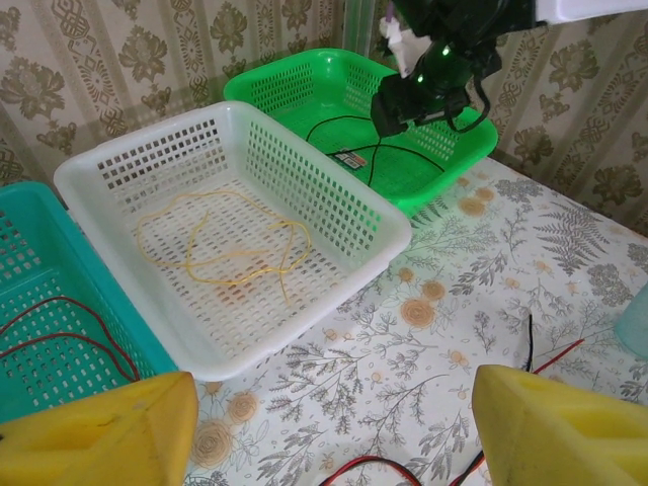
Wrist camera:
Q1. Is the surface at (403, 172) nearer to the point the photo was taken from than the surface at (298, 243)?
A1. No

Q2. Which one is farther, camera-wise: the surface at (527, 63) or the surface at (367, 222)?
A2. It's the surface at (527, 63).

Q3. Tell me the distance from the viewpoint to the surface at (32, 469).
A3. Looks like 60 mm.

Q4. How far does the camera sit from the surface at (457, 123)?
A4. About 602 mm.

